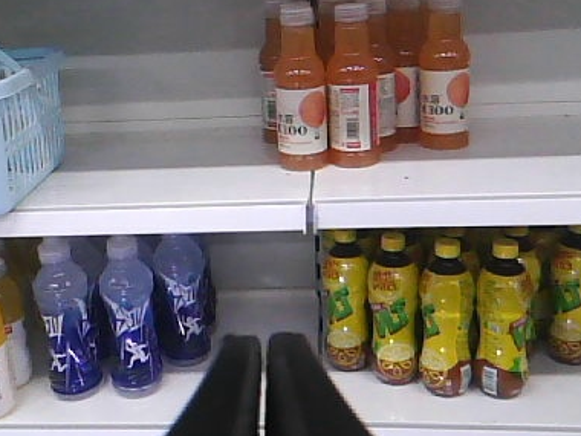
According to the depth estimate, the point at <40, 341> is 111 centimeters from the camera.
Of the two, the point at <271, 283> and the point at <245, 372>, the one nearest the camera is the point at <245, 372>.
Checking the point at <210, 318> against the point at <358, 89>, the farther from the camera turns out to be the point at <210, 318>.
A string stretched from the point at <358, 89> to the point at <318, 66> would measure 6 centimeters.
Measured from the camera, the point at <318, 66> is 92 centimeters away.
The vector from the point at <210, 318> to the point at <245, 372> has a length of 106 centimeters.
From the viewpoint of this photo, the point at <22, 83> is 84 centimeters away.
